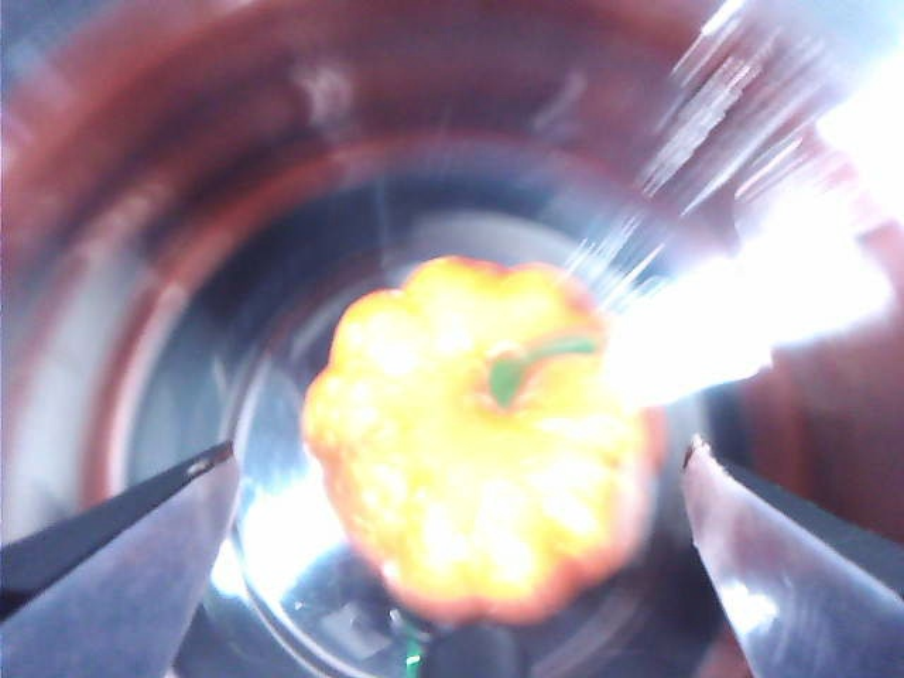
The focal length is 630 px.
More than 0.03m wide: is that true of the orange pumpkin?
yes
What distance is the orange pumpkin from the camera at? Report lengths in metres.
approx. 0.132m
